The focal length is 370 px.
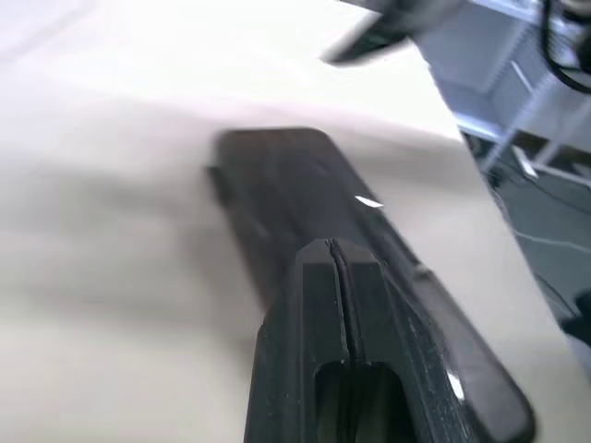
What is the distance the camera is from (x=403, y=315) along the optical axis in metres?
0.065

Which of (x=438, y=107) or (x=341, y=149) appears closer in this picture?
(x=341, y=149)

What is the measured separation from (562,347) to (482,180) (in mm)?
151

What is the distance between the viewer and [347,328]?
6.1cm

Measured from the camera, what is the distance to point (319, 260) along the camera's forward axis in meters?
0.076

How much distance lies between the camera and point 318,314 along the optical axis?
64 millimetres

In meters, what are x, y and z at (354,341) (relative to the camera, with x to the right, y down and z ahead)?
(0.009, 0.019, 0.059)

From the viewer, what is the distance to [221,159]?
0.692ft

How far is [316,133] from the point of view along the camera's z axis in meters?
0.239

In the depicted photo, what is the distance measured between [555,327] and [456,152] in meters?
0.172

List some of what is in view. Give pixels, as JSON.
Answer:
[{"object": "case", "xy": [276, 185]}]

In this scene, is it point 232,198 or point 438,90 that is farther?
point 438,90

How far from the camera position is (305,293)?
0.223 feet

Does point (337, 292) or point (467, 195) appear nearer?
point (337, 292)

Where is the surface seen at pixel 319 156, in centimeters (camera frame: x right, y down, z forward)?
(1.4, -4.1, 22.2)

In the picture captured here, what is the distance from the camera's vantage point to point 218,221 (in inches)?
7.54

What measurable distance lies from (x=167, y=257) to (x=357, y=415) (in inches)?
5.04
